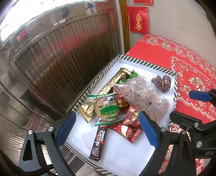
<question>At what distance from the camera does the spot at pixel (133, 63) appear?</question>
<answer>28.0 centimetres.</answer>
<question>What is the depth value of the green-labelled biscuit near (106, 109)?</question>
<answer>16.8 centimetres.</answer>
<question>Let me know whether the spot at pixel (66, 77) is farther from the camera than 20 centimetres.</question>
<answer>Yes.</answer>
